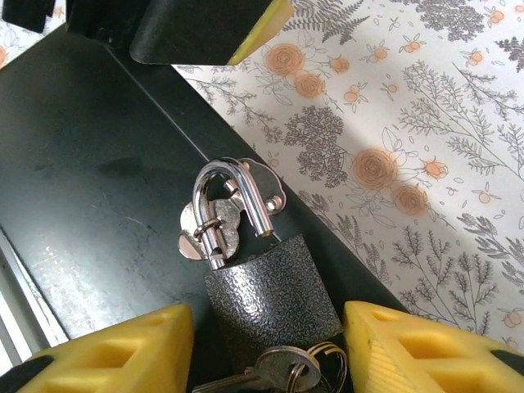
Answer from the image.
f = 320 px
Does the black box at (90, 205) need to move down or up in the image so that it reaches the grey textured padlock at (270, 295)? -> down
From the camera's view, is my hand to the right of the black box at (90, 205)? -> yes
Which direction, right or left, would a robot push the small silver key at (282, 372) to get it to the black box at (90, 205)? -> left
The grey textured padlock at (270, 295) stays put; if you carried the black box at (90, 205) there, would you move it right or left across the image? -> right
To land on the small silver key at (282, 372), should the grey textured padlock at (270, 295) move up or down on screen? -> down
